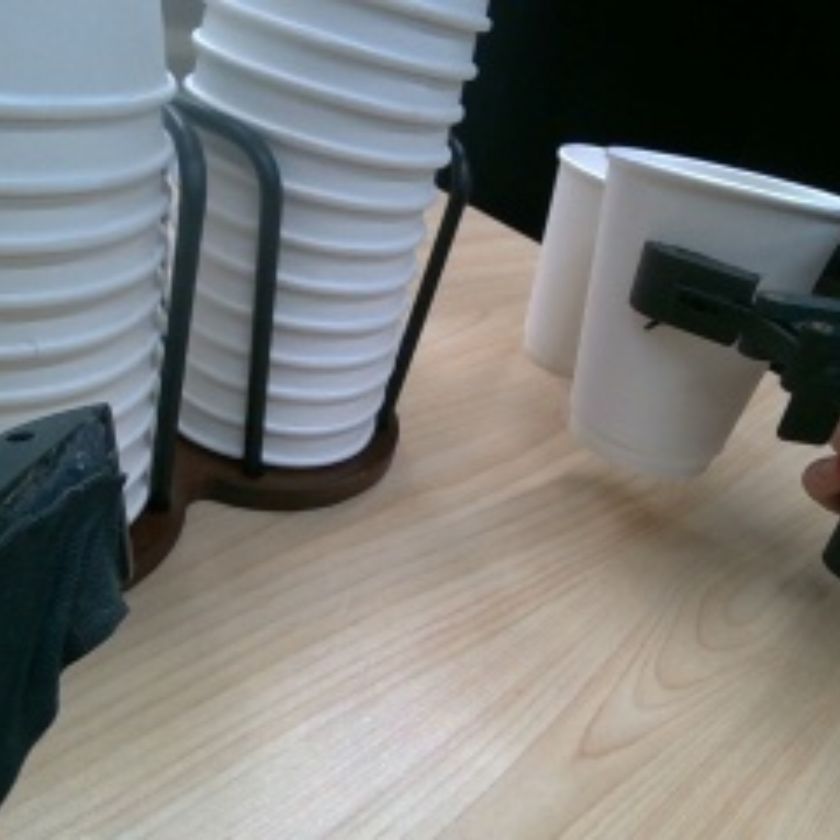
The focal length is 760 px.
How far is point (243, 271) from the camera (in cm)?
23.6
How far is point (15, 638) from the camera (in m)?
0.070
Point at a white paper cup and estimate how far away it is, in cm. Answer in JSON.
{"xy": [565, 257], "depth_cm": 39.4}
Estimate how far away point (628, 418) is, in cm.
28.7
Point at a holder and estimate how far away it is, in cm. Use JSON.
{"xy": [194, 474], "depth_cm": 26.5}
